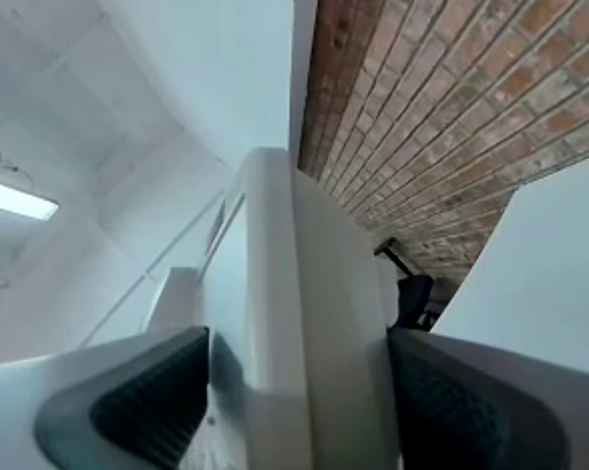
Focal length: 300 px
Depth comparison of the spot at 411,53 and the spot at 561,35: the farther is the spot at 411,53.
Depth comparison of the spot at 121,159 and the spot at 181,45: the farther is the spot at 121,159.
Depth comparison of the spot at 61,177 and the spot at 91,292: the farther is the spot at 91,292.
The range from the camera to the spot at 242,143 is 1.88 metres.
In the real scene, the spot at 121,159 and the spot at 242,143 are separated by 1.90 metres, point to point.
